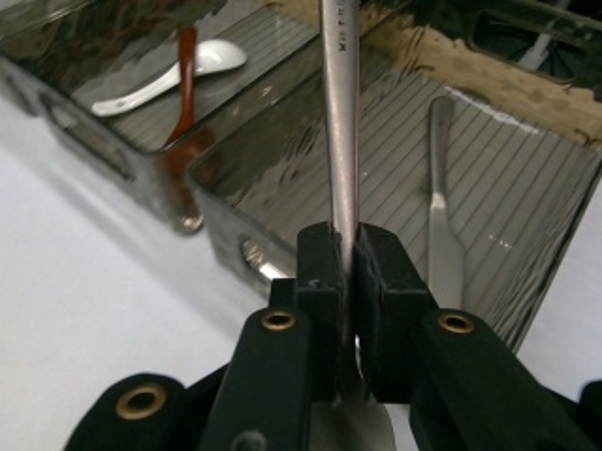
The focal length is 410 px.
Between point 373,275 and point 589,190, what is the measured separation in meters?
0.16

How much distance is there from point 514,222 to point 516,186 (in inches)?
1.24

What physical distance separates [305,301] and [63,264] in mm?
229

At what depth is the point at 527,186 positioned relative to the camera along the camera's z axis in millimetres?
282

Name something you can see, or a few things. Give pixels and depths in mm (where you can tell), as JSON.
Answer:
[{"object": "red-brown spoon", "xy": [183, 113], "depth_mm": 299}, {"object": "silver utensil", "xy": [341, 113]}, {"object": "white spoon", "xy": [222, 57], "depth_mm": 345}]

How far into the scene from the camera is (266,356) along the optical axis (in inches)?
2.38

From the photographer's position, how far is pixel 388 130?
12.24 inches

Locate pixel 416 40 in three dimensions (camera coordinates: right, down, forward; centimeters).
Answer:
(9.3, -14.9, 32.8)

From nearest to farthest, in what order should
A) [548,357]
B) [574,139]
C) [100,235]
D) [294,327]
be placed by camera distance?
[294,327], [548,357], [100,235], [574,139]

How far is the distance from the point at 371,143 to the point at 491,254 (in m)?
0.12

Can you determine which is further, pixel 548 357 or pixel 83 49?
pixel 83 49

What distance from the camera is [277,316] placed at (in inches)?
2.78

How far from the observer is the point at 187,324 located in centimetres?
22.8

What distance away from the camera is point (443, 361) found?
0.200 ft

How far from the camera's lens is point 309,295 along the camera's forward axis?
0.07m

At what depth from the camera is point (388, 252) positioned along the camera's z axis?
8.6cm

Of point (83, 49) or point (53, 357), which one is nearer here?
point (53, 357)

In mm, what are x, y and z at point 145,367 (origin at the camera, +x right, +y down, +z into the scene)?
(-82, 75, 215)
